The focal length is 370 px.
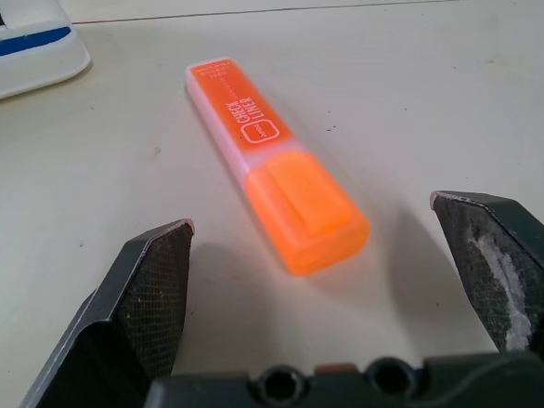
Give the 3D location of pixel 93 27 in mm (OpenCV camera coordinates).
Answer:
(-106, -104, 212)

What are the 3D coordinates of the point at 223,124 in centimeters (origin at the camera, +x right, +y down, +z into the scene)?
(-1.7, -2.8, 12.7)

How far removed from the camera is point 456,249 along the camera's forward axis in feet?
0.292

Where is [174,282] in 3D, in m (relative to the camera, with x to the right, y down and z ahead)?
(-0.022, 0.018, 0.081)

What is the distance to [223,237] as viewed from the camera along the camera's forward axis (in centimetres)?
11.2

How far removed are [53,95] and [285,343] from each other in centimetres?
15.6

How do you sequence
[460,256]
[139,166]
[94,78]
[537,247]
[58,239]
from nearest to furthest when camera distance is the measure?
[537,247] < [460,256] < [58,239] < [139,166] < [94,78]

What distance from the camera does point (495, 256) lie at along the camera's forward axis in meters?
0.072

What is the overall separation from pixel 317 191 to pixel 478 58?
14.9cm

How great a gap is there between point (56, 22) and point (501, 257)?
0.204 meters

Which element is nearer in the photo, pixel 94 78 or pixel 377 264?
pixel 377 264

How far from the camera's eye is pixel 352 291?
100 mm

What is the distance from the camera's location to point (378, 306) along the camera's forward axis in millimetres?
97

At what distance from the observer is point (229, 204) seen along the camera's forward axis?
0.122 meters

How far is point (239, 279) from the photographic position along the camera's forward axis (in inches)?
4.02

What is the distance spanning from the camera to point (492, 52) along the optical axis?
0.652 ft

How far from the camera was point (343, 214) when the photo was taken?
0.098 m

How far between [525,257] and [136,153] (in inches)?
4.86

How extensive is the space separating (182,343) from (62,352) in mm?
40

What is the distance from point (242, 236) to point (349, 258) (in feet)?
0.106

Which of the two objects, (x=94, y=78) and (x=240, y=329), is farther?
(x=94, y=78)

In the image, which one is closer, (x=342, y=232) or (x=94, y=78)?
(x=342, y=232)

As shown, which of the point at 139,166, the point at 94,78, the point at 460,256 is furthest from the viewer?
the point at 94,78
